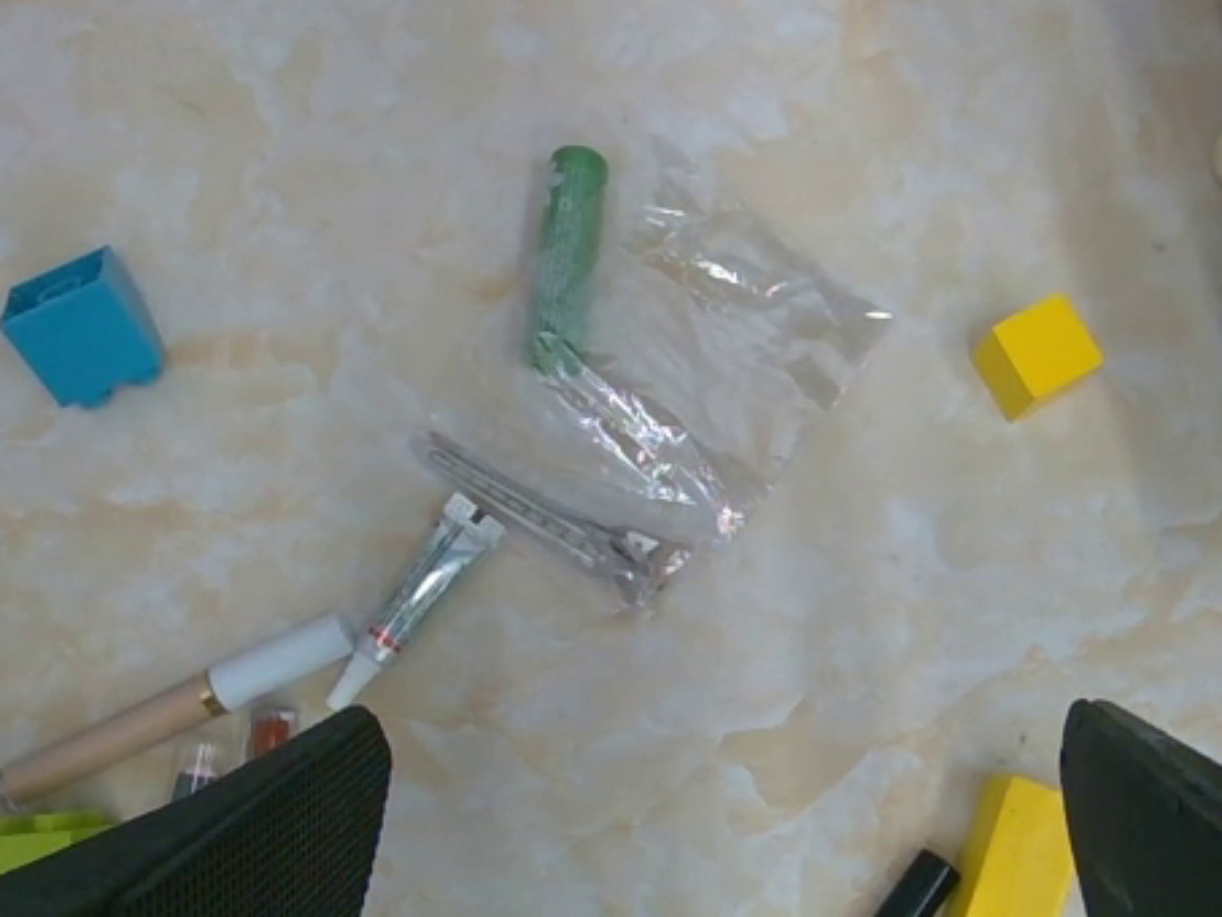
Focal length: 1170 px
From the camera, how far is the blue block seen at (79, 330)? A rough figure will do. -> 33 cm.
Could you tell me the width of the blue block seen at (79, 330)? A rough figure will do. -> 4 cm.
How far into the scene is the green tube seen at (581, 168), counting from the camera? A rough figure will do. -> 35 cm.
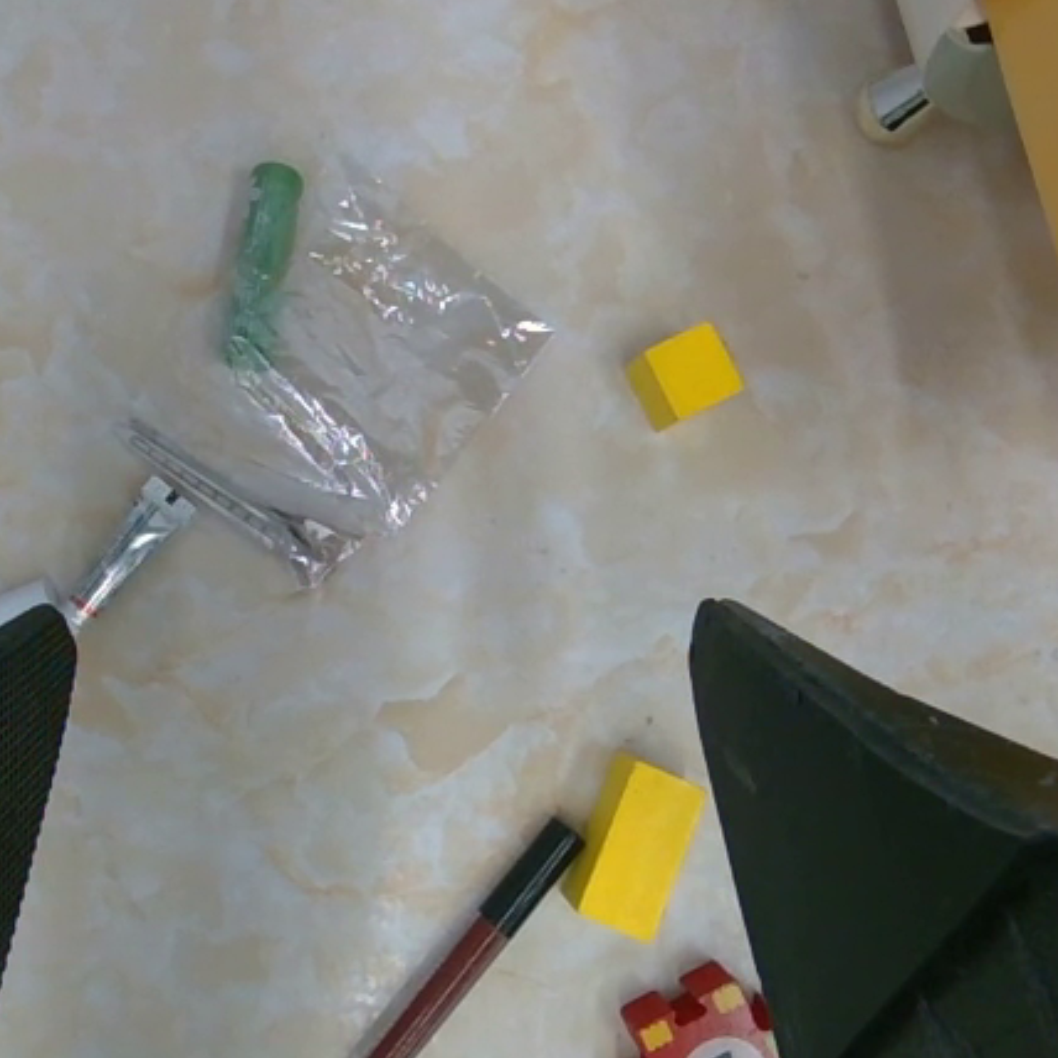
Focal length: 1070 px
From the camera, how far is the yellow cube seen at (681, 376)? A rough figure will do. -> 34 cm.
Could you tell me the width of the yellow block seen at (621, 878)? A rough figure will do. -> 3 cm.
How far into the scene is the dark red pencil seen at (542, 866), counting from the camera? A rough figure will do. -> 33 cm.
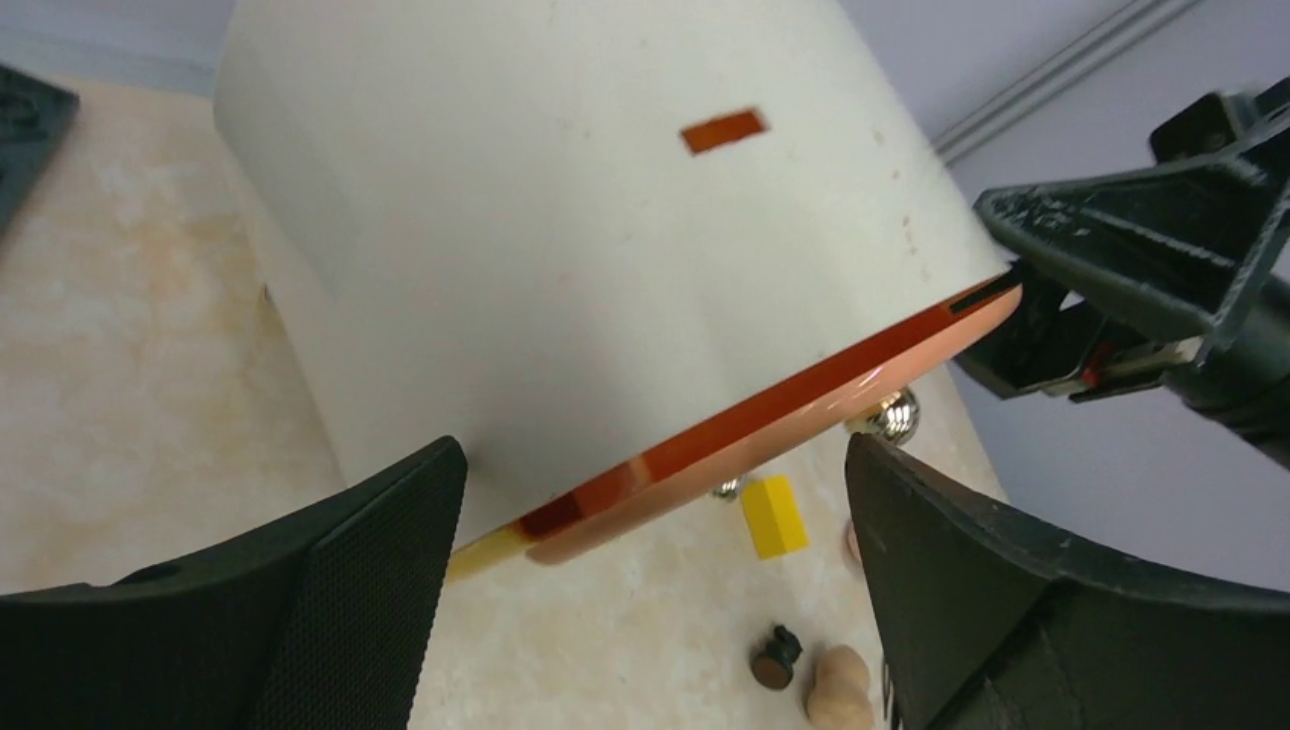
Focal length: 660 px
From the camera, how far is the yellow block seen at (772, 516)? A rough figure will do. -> 43 cm.
